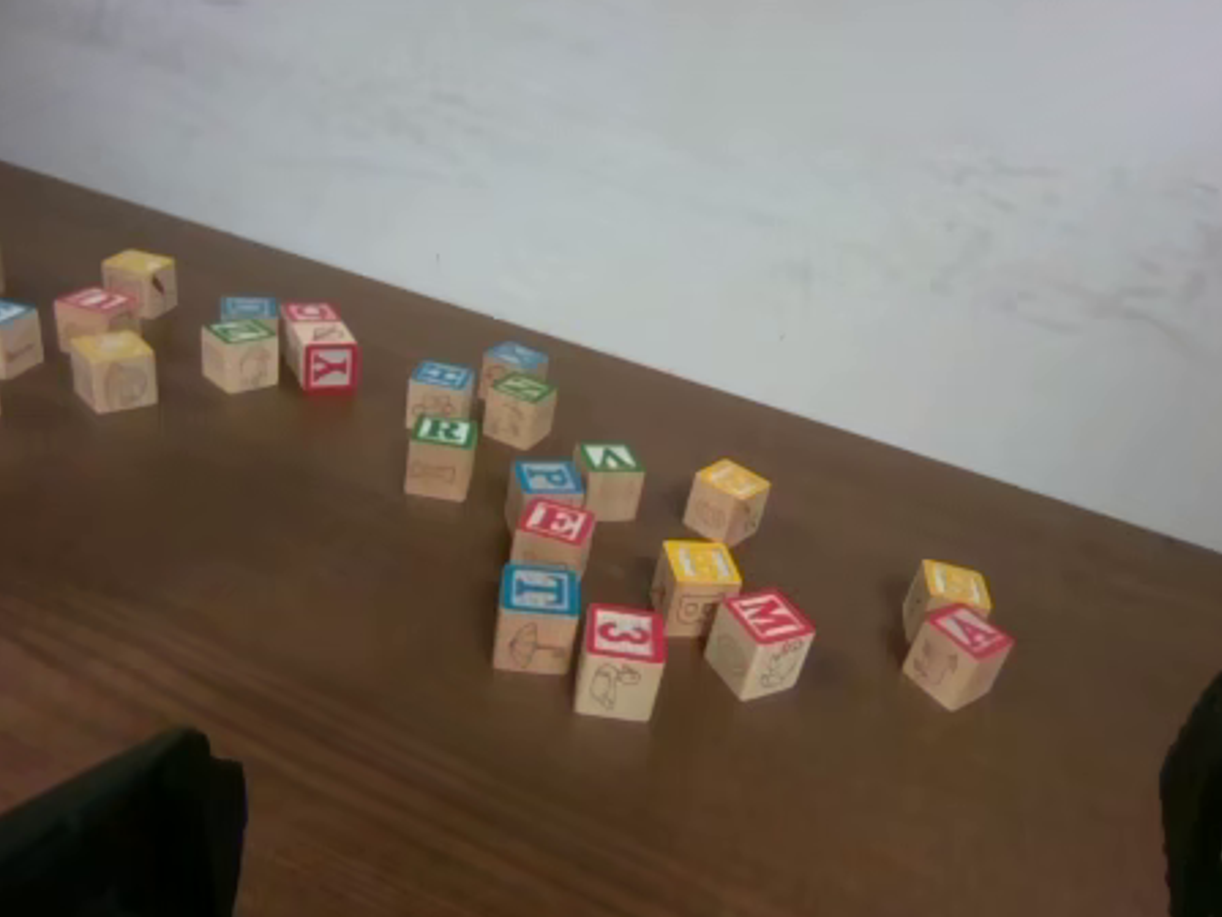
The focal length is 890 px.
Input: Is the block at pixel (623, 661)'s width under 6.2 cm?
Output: yes
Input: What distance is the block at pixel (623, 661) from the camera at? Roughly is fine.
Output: 33 cm
